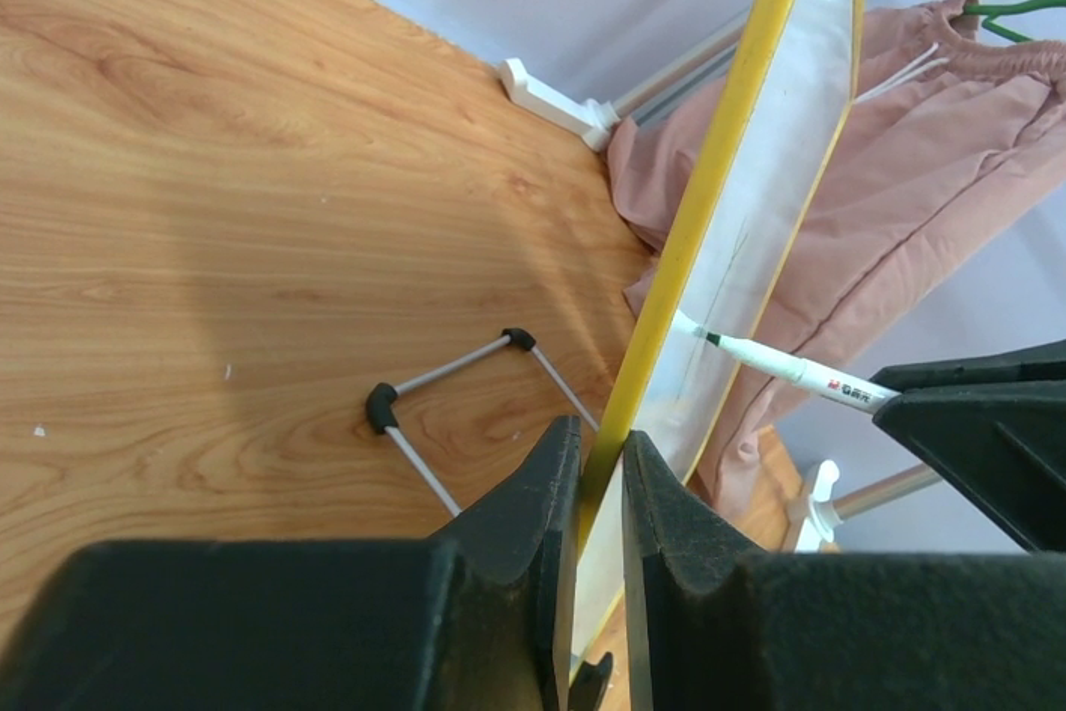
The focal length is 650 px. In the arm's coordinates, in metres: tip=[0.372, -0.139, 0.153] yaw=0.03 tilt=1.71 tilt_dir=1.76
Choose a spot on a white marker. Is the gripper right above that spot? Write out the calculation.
White marker: at (803, 372)
Going straight down, the gripper lands at: (601, 437)
Error right in the image ≈ 0.063 m
Error up in the image ≈ 0.058 m
Image right, in the arm's axes = (cos(yaw), sin(yaw)) = (cos(0.03), sin(0.03)) = (1.000, 0.030)
Image up, in the arm's axes = (-sin(yaw), cos(yaw)) = (-0.030, 1.000)
Move = error right * image right + error up * image up = 0.063 * (1.000, 0.030) + 0.058 * (-0.030, 1.000) = (0.061, 0.060) m
Goal = tip + move = (0.372, -0.139) + (0.061, 0.060) = (0.433, -0.079) m
Length of the move = sqrt(0.061^2 + 0.060^2) = 0.086 m
Lined up (within 0.02 m)? 0.086 >= 0.02, so no
